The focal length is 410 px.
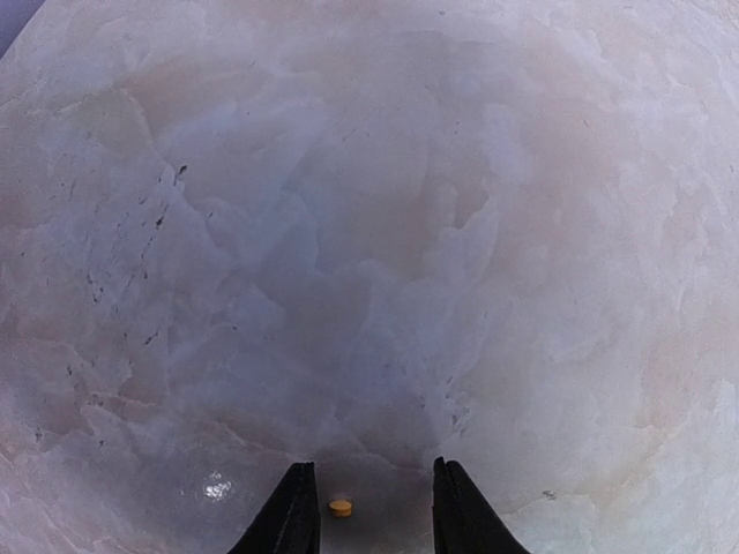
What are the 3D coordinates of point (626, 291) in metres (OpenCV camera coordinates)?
(0.077, 0.004, 0.107)

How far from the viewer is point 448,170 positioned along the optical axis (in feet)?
0.353

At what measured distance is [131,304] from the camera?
0.323 feet

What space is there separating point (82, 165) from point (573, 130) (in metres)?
0.154

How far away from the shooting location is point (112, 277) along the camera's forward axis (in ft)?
0.325

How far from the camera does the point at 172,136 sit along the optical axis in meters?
0.104

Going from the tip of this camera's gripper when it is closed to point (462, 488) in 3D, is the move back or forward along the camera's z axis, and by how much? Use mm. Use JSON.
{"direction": "back", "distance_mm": 17}

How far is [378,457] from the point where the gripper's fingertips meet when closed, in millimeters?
6

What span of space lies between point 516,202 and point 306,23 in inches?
3.35

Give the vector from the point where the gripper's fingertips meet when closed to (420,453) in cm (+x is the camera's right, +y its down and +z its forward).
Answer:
(1.2, -0.5, 0.5)

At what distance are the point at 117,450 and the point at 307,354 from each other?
0.064 metres

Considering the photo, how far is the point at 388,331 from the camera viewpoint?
10.2cm

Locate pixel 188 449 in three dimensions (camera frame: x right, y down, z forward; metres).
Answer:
(-0.049, 0.046, 0.095)

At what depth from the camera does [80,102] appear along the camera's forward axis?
0.104 metres

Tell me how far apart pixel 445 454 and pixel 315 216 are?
7.1 centimetres

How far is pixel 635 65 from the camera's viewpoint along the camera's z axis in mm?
118

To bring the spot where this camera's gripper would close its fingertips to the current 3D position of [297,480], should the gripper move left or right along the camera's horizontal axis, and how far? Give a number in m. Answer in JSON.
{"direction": "left", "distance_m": 0.017}

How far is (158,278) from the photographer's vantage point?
100 millimetres

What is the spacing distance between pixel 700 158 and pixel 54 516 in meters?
0.262

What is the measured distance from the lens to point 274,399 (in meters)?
0.098

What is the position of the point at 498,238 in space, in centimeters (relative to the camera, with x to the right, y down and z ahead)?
(3.4, -1.1, 10.6)
